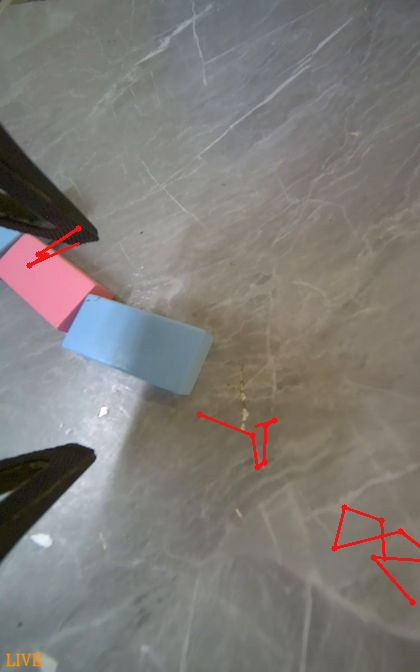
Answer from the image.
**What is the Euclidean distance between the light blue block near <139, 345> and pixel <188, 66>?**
about 202 millimeters

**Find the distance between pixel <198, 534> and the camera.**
about 98 millimeters

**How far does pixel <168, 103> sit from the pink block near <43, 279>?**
about 144 millimeters

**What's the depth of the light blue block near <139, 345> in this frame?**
about 107 millimeters

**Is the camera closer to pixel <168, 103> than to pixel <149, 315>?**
no

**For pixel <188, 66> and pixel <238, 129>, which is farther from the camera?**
pixel <188, 66>

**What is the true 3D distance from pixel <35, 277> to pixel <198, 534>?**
about 144 millimeters

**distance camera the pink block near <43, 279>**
about 129 millimeters

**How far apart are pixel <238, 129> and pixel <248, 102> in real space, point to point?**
about 21 millimeters

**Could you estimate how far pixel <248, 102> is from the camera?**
about 149 millimeters

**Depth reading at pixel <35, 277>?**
about 131 millimeters

